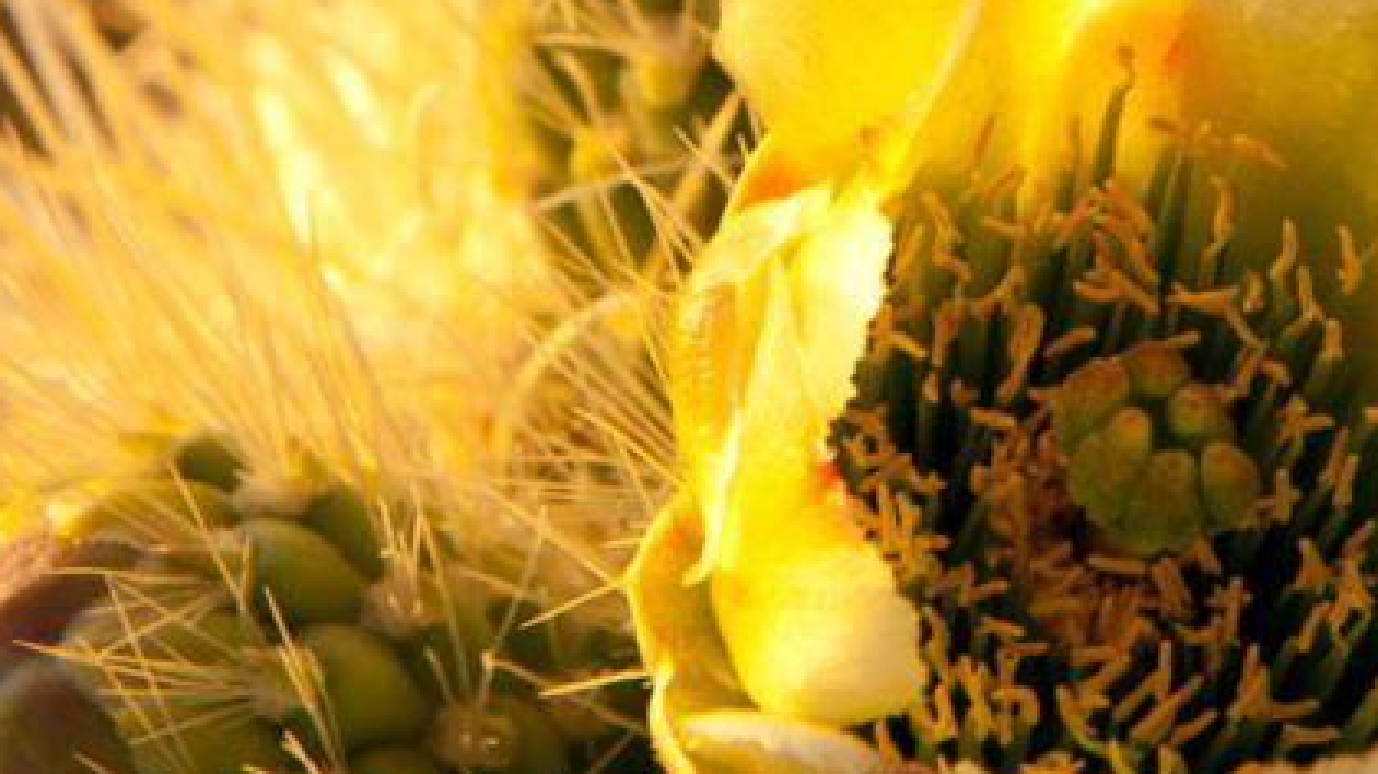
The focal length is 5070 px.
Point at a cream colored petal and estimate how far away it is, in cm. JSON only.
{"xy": [785, 470], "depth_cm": 16.1}
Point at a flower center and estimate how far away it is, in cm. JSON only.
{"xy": [1153, 480], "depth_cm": 17.7}
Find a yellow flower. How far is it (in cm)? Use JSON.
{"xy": [1186, 424], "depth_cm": 17.8}
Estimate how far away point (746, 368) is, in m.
0.16
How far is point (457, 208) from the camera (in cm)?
21.4
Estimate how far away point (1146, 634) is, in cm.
17.8
